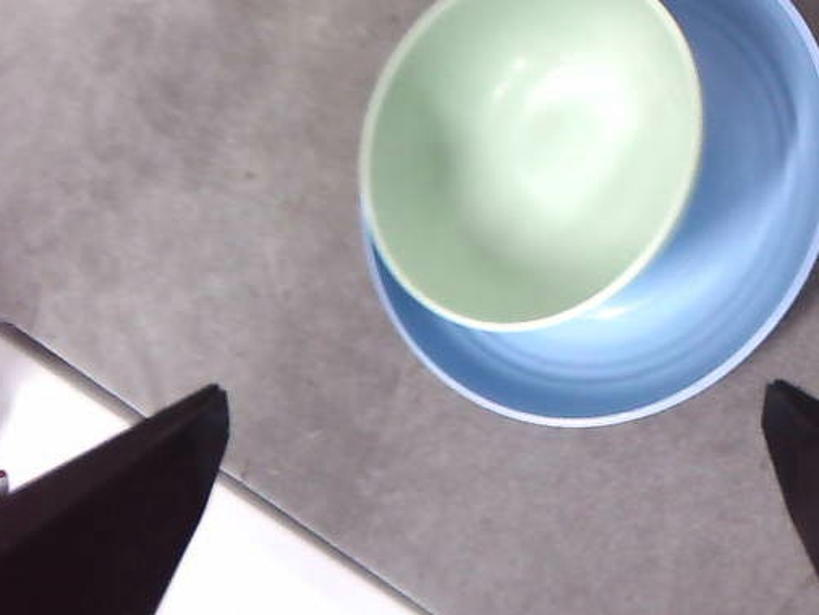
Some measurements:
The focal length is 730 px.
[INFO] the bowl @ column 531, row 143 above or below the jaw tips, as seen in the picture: above
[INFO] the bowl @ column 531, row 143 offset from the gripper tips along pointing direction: 20.7 cm
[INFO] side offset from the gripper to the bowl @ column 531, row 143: 1.5 cm to the right
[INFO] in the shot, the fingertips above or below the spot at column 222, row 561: above
